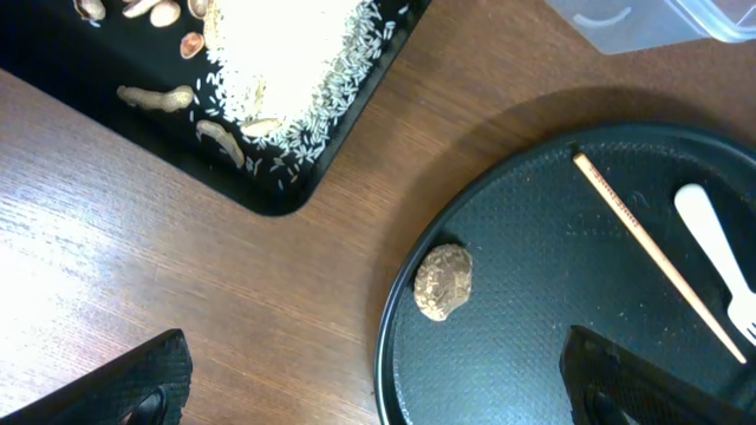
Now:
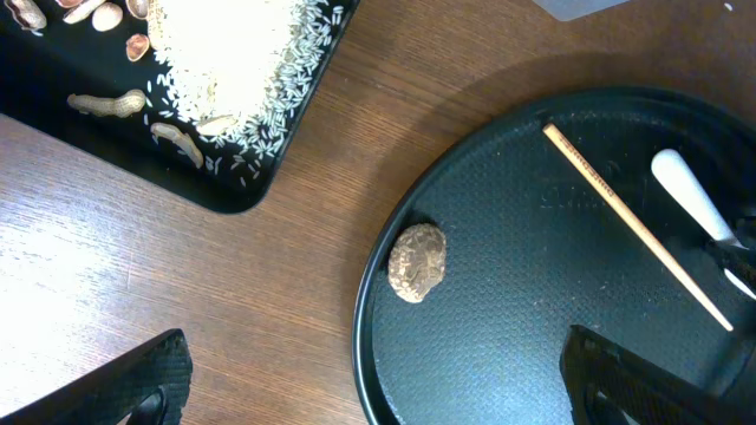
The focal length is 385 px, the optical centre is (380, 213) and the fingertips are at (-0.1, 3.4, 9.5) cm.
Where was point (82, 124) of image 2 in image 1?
[128, 116]
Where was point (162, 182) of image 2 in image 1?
[201, 179]
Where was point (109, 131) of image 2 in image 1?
[154, 125]
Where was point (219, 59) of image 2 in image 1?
[271, 63]
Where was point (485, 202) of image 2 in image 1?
[512, 226]
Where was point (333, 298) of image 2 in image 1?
[357, 305]
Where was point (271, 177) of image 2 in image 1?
[313, 184]
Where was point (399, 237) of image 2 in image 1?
[428, 256]
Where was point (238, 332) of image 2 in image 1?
[259, 332]
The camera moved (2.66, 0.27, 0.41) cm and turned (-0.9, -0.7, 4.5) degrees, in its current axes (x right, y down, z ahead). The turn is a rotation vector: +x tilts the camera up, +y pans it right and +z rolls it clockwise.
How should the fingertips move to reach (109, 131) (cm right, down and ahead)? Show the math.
In image 1: (154, 125)
Lens distortion: small
Without the rotation = (154, 125) rotated by (0.9, 0.7, -4.5) degrees = (153, 137)
Parallax in x = 153 - 109 = 44 px
Pixels from centre = 153 - 380 = -227 px
Depth = (focal length * move right - pixels from centre * move ahead) / parallax = (385 * 2.66 - (-227) * 0.41) / 44 = (1024.1 - (-93.07)) / 44 = 1117.17 / 44 = 25.4 cm
Right of the camera ~ -18.1 cm
Down from the camera ~ -5.4 cm
From the fingertips = (right, down, depth) - fingertips = (-18.1, -5.4, 25.4) - (-0.1, 3.4, 9.5) = (-18.0, -8.8, 15.9) cm
Between the fingers? no
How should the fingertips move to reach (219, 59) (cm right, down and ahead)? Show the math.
In image 1: (271, 63)
Lens distortion: small
Without the rotation = (271, 63) rotated by (0.9, 0.7, -4.5) degrees = (264, 65)
Parallax in x = 264 - 219 = 45 px
Pixels from centre = 264 - 380 = -116 px
Depth = (focal length * move right - pixels from centre * move ahead) / parallax = (385 * 2.66 - (-116) * 0.41) / 45 = (1024.1 - (-47.56)) / 45 = 1071.66 / 45 = 23.8 cm
Right of the camera = (x - centre x) * depth / focal length = (219 - 380) * 23.8 / 385 = -10.0 cm
Down from the camera = (y - centre y) * depth / focal length = (59 - 213) * 23.8 / 385 = -9.5 cm
From the fingertips = (right, down, depth) - fingertips = (-10.0, -9.5, 23.8) - (-0.1, 3.4, 9.5) = (-9.9, -12.9, 14.3) cm
Between the fingers? no
